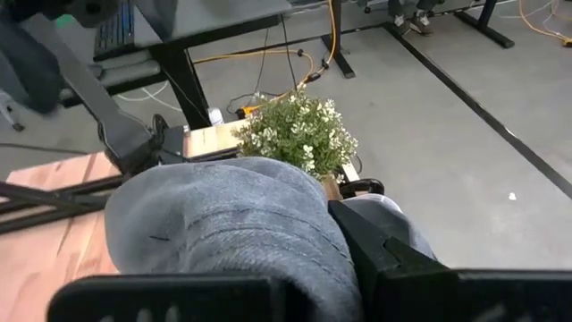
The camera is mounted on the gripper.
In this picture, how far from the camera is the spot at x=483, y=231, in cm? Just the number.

137.3

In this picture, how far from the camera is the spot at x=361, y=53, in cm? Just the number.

263.0

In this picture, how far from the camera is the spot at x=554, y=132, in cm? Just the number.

175.1

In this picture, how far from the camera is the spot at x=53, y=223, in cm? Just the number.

58.1

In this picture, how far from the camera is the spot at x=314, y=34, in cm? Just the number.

298.3

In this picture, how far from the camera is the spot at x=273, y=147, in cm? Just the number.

39.1

